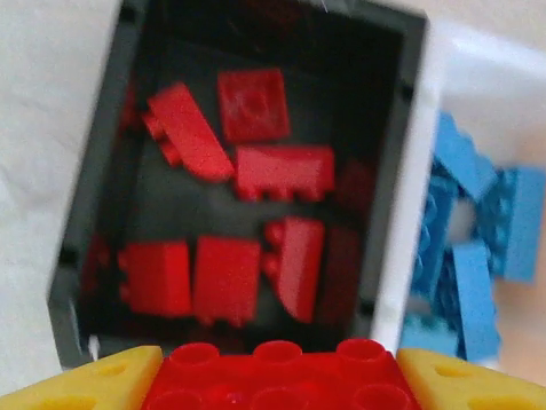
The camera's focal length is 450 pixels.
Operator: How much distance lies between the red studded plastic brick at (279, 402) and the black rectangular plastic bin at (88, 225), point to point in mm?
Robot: 115
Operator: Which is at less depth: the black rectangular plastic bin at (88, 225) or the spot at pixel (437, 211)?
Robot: black rectangular plastic bin at (88, 225)
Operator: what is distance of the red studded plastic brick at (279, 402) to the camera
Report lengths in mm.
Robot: 68
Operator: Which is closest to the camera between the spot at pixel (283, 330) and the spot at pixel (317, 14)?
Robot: spot at pixel (317, 14)
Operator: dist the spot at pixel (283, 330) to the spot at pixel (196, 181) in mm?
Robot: 92
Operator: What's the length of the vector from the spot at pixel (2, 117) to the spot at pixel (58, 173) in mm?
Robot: 39
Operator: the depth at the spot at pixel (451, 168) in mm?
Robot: 234
